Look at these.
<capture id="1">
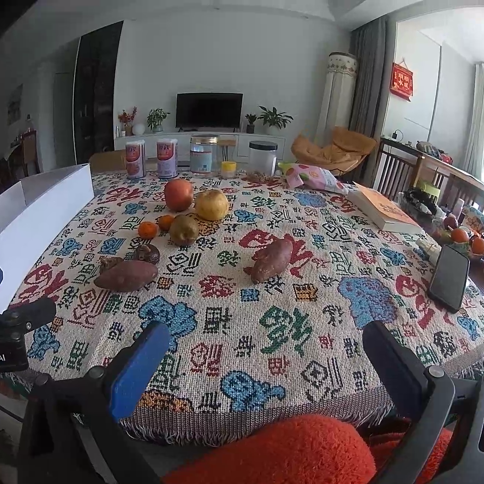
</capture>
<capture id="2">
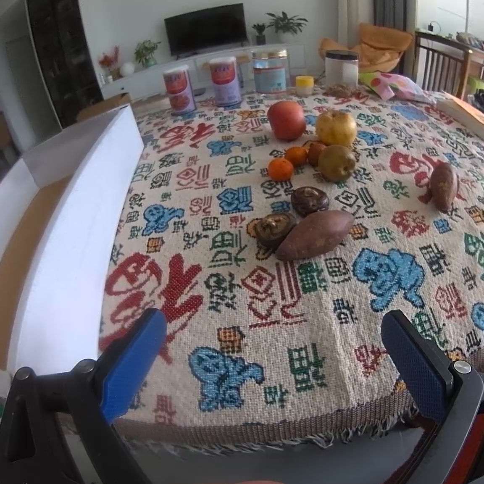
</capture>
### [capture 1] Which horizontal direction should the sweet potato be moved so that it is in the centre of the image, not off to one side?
right

